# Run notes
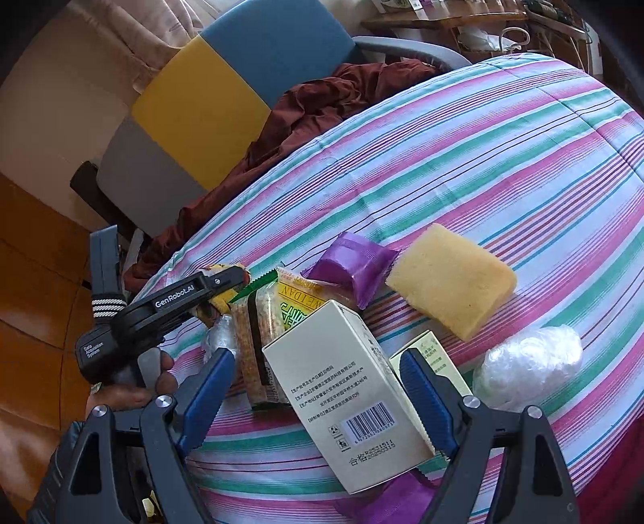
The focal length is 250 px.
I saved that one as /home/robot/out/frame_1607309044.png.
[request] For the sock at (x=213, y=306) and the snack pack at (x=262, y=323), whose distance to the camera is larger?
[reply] sock
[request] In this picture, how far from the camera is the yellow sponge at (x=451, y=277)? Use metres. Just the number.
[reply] 0.129
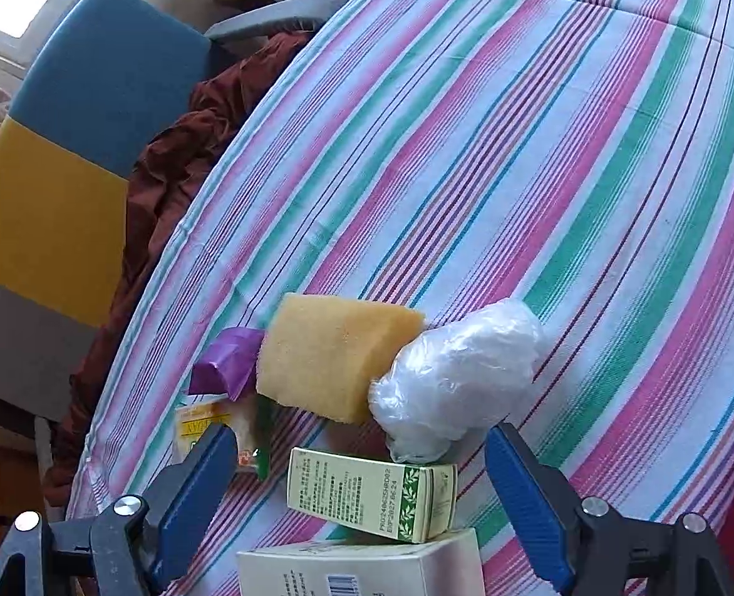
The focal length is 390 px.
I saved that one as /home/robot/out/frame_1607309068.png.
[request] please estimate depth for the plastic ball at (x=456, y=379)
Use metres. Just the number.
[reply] 0.126
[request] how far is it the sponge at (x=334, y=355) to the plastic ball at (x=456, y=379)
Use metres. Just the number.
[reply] 0.060
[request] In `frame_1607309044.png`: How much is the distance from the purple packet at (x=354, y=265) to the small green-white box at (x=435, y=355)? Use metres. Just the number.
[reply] 0.081
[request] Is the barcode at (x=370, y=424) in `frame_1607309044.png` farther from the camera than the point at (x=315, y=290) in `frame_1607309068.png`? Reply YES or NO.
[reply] NO
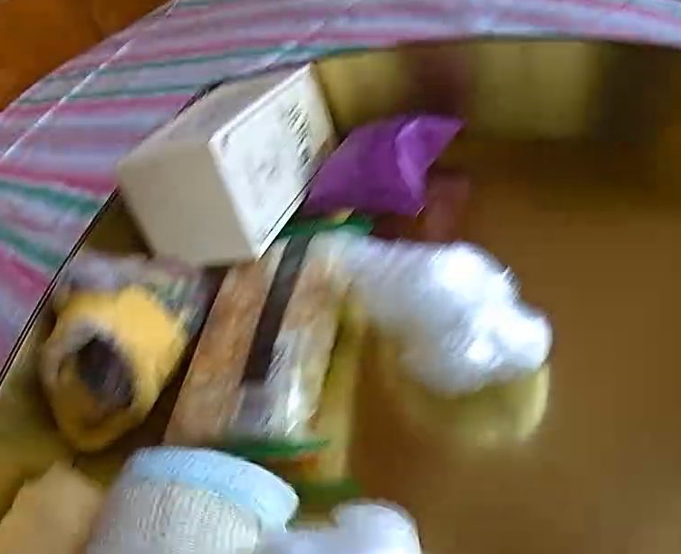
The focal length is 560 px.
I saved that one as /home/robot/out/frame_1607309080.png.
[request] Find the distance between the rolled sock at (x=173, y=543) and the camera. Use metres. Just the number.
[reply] 0.116
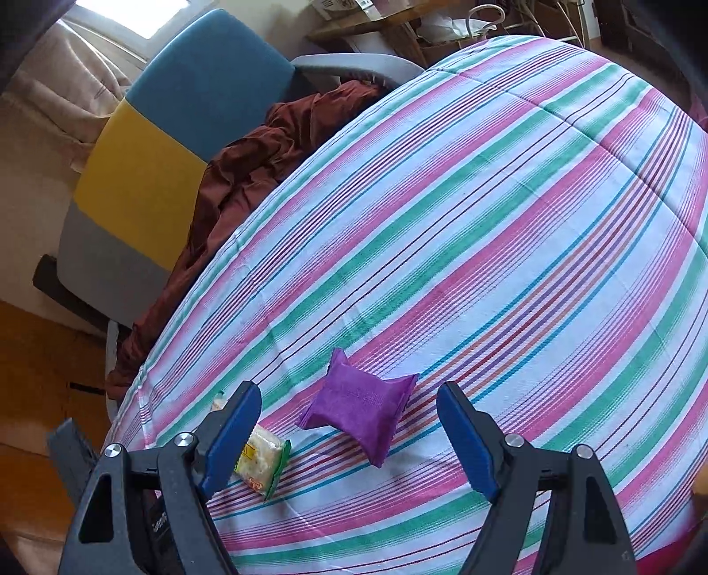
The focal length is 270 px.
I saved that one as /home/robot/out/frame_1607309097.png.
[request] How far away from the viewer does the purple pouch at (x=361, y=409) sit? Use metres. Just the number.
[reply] 0.135
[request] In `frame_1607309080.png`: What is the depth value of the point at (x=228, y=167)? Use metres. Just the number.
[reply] 0.190
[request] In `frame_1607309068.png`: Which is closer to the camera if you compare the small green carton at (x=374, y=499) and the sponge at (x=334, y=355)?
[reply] small green carton
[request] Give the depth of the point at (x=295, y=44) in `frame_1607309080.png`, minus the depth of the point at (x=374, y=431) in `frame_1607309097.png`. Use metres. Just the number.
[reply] 0.274
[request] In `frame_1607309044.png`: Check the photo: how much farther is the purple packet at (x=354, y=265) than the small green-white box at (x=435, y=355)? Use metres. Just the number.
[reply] 0.048
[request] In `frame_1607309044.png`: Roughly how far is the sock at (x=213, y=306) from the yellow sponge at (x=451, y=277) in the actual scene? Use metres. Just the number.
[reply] 0.204
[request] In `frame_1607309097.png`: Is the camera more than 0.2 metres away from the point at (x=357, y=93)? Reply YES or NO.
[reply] YES
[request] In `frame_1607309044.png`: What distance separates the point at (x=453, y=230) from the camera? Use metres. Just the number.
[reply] 0.171
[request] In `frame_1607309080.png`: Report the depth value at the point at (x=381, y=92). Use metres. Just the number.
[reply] 0.253
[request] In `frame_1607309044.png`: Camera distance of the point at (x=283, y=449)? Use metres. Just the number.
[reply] 0.170
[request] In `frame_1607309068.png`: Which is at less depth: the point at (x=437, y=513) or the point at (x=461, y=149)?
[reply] point at (x=437, y=513)
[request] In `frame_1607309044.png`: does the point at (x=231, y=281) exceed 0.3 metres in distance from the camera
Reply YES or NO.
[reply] NO
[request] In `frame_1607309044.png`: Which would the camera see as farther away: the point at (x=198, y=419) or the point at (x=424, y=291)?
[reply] point at (x=424, y=291)
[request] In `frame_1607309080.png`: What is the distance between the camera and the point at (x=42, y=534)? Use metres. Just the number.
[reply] 0.145
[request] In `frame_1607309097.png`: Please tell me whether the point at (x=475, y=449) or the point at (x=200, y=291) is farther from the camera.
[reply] point at (x=200, y=291)
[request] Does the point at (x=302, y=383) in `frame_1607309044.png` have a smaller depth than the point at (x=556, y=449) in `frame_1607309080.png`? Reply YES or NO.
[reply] YES
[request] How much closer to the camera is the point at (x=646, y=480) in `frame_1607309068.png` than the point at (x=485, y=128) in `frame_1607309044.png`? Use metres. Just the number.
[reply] 0.077
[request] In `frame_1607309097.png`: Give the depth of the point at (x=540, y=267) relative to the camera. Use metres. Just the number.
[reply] 0.130
